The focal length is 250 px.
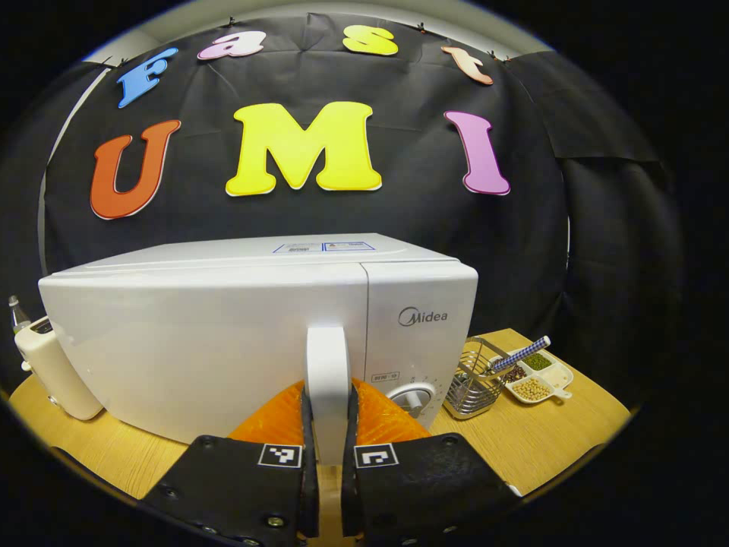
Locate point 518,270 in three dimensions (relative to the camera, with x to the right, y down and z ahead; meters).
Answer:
(0.456, -0.010, 0.614)

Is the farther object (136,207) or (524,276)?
(524,276)

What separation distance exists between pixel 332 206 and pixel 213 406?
46.3 centimetres

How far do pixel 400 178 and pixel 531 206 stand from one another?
0.434 meters

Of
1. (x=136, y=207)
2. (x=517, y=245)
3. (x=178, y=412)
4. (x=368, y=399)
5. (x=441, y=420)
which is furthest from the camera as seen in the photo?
(x=517, y=245)

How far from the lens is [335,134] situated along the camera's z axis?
1.546 feet

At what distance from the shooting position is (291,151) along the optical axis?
454mm

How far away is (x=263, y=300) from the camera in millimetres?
113

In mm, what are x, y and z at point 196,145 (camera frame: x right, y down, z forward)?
(-372, -342, 383)

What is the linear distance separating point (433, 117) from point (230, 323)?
0.698 metres

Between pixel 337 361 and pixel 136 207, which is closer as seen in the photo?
pixel 337 361

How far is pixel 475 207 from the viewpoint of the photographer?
0.557 m

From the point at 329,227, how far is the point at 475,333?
50.9 centimetres

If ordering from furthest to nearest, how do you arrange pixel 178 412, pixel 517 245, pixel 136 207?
1. pixel 517 245
2. pixel 136 207
3. pixel 178 412

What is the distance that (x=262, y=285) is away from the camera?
0.367 feet

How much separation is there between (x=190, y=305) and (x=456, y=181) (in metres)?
0.611

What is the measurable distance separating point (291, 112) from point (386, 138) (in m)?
0.238

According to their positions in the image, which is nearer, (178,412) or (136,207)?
(178,412)

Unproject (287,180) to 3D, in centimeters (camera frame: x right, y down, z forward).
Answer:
(-15.8, -22.6, 46.2)

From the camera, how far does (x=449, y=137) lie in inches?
20.46

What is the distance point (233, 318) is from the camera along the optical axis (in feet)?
0.368

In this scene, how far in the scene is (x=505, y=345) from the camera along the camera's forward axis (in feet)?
1.404

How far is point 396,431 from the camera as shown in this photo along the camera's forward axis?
80 millimetres
